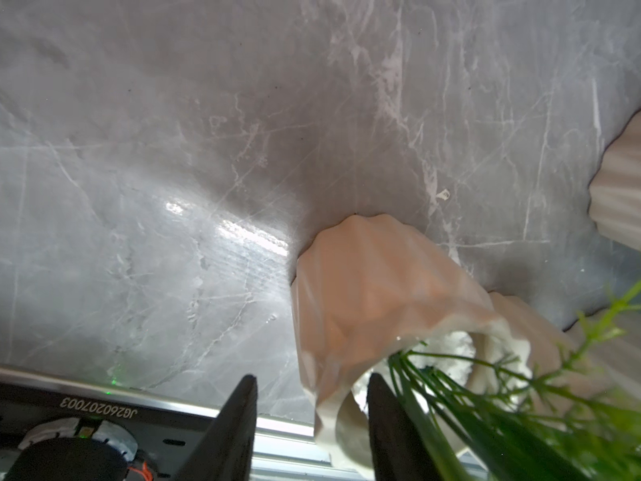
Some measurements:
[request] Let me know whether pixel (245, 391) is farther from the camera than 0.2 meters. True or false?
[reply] false
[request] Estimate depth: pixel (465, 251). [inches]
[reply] 7.0 inches
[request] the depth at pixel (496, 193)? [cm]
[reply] 16.4 centimeters
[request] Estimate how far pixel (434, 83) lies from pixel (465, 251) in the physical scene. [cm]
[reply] 9.9 centimeters
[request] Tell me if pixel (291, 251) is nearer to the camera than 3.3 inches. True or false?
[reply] false
